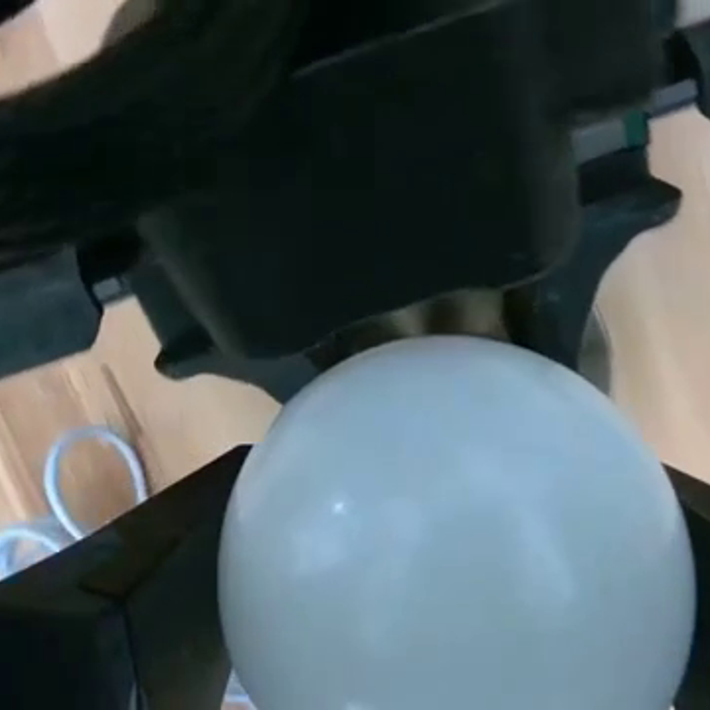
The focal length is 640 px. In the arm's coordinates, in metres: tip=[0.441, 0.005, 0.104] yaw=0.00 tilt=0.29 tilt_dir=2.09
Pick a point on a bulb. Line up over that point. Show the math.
Bulb: at (460, 568)
Spot straight below the gripper: (441, 467)
Gap right in the image ≈ 0.004 m
Gap up in the image ≈ 0.000 m
Image right, in the arm's axes = (cos(yaw), sin(yaw)) = (cos(0.00), sin(0.00)) = (1.000, 0.000)
Image up, in the arm's axes = (-sin(yaw), cos(yaw)) = (0.000, 1.000)
Move = gap right × image right + gap up × image up = 0.004 × (1.000, 0.000) + 0.000 × (0.000, 1.000) = (0.004, 0.000) m
Goal = tip + move = (0.441, 0.005) + (0.004, 0.000) = (0.445, 0.005) m
Length of the move = √(0.004² + 0.000²) = 0.004 m
Lined up already (within 0.02 m)? 0.004 < 0.02, so yes
